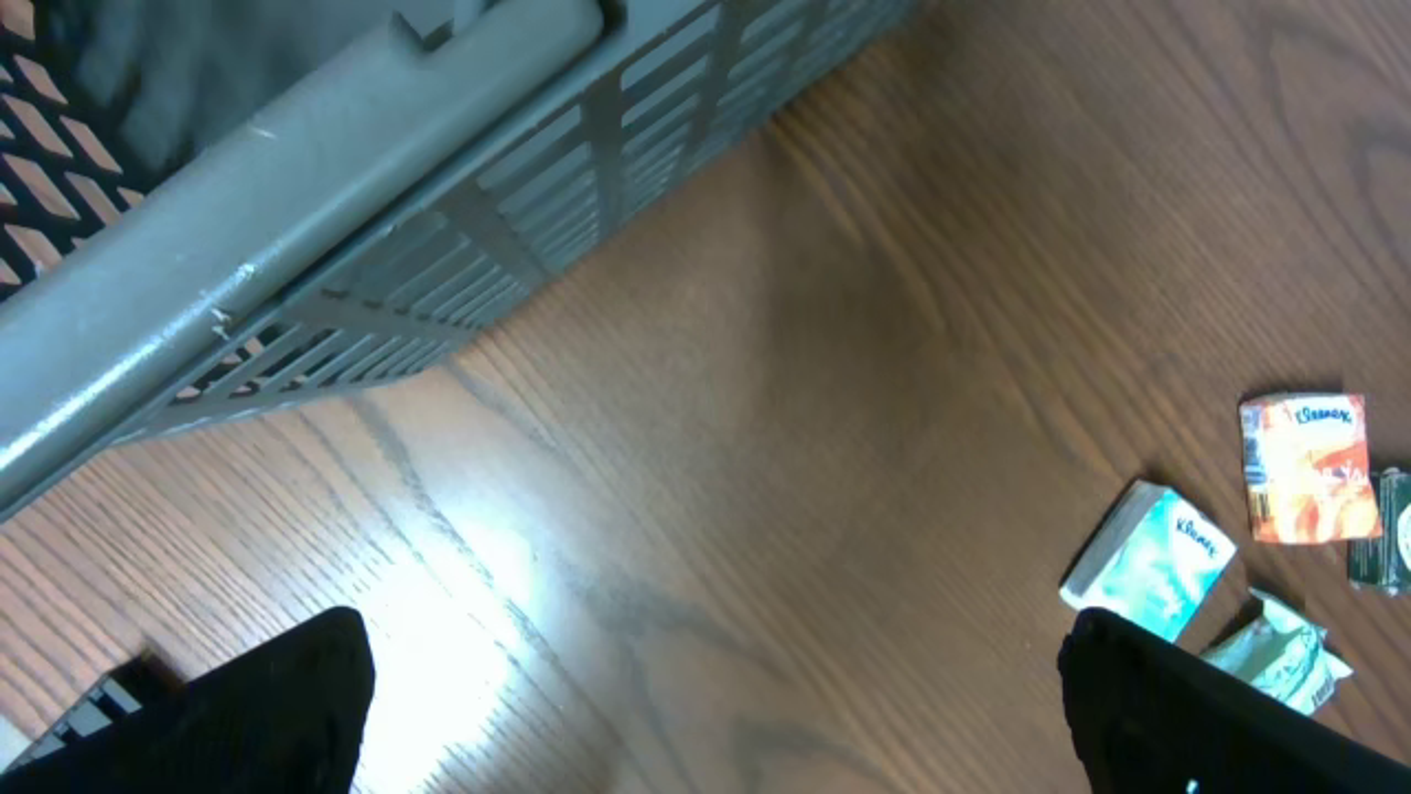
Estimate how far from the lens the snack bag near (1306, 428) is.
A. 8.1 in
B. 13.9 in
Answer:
B
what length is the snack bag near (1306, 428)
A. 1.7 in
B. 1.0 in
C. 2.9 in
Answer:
C
